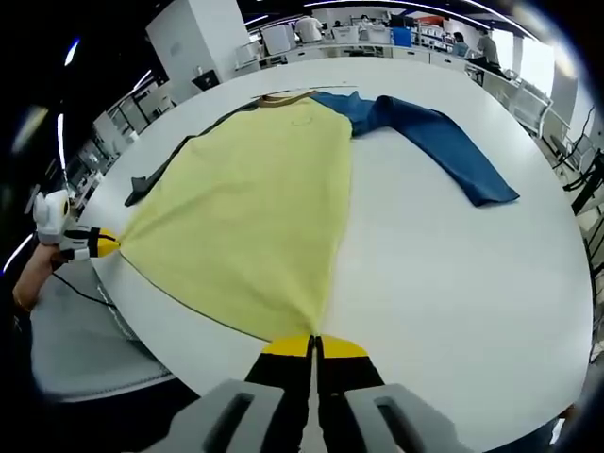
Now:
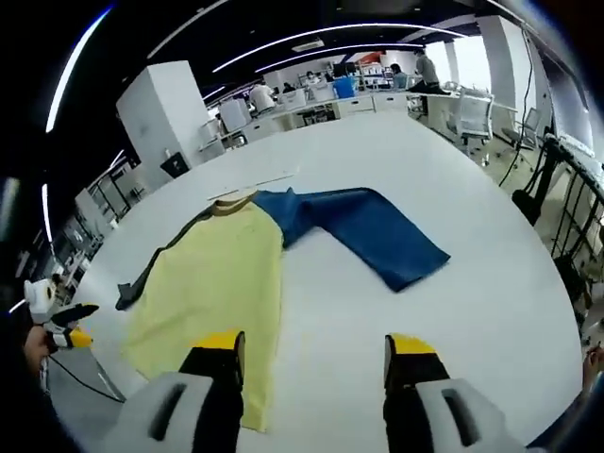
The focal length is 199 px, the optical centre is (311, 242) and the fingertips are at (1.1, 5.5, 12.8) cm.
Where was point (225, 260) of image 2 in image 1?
[274, 140]
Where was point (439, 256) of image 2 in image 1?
[511, 192]
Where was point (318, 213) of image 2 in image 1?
[395, 112]
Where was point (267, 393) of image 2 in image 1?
[325, 294]
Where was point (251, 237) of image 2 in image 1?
[310, 124]
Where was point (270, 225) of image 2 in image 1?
[334, 116]
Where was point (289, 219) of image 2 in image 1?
[357, 114]
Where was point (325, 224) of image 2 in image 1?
[398, 126]
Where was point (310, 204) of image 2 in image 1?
[389, 100]
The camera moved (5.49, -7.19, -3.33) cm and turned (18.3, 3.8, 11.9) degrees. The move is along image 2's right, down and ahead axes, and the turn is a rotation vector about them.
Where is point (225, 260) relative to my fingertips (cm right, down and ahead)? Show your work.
Match in image 1: (274, 140)
Lens distortion: too large to triangulate
Depth by eye ≈ 30.6 cm
Right of the camera ≈ -14.3 cm
Down from the camera ≈ 2.8 cm
Offset = (right, down, depth) - fingertips = (-14.3, 2.8, 30.6) - (1.1, 5.5, 12.8) = (-15.4, -2.7, 17.8) cm
Between the fingers? no
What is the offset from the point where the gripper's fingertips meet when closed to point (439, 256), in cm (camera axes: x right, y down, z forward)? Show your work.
Match in image 1: (511, 192)
Lens distortion: too large to triangulate
Depth by eye ≈ 20.5 cm
Right of the camera ≈ 15.5 cm
Down from the camera ≈ 1.6 cm
Offset = (right, down, depth) - fingertips = (15.5, 1.6, 20.5) - (1.1, 5.5, 12.8) = (14.4, -3.9, 7.7) cm
Between the fingers? no
